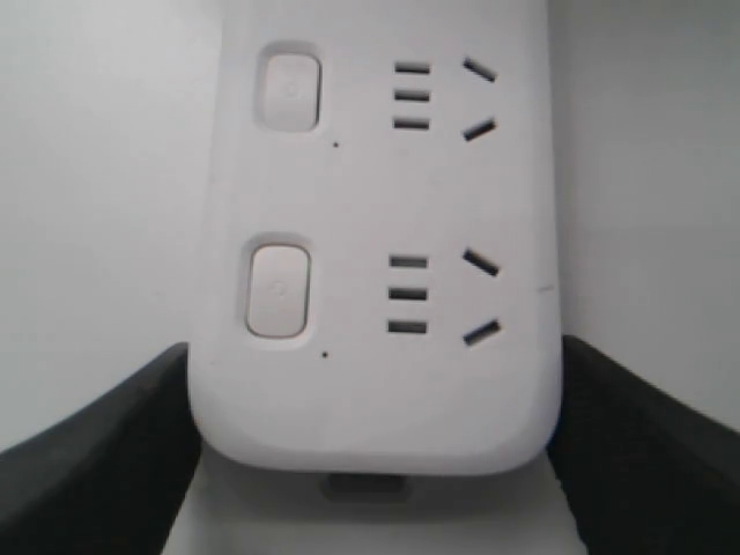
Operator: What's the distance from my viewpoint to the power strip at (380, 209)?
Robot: Looks like 10.8 cm.
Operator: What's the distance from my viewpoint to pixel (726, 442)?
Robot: Looks like 7.5 cm.
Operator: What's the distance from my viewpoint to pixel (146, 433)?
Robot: Looks like 9.6 cm.
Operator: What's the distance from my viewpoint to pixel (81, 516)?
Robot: Looks like 7.6 cm.
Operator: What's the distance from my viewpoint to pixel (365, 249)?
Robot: Looks like 10.6 cm.
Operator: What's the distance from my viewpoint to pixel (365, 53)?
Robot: Looks like 11.7 cm.
